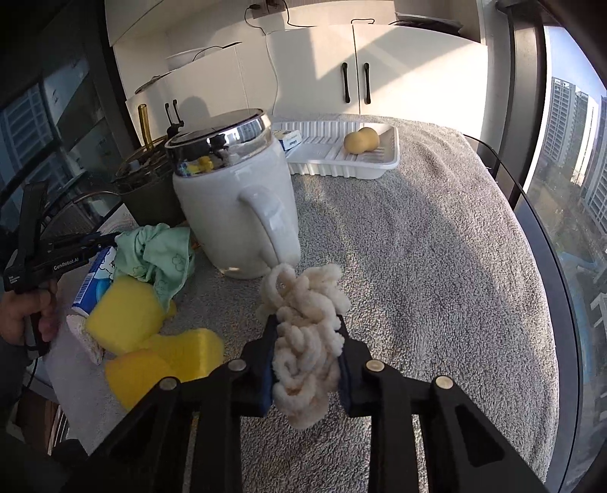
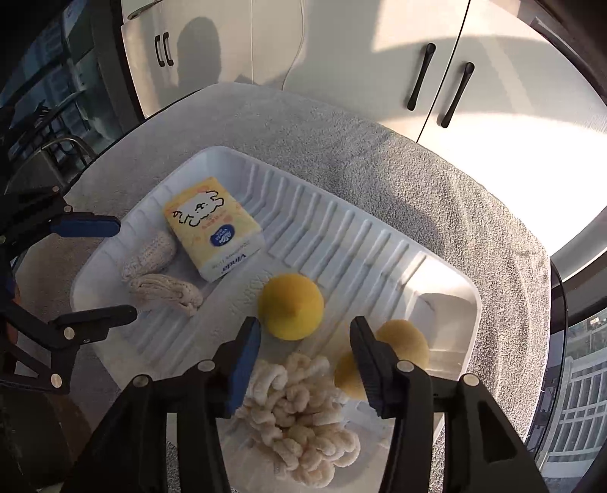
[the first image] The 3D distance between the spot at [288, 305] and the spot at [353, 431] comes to eighty-four millimetres.
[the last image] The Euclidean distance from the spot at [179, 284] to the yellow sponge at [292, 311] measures seventy-six millimetres.
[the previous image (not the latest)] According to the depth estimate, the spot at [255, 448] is one hundred four millimetres from the camera.
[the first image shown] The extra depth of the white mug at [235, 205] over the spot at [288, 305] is twenty-nine millimetres.
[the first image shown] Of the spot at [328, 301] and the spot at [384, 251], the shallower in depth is the spot at [328, 301].
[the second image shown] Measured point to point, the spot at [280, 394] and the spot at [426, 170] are two hundred eighty-five millimetres apart.
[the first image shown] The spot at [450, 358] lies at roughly one hundred twenty-four millimetres from the camera.
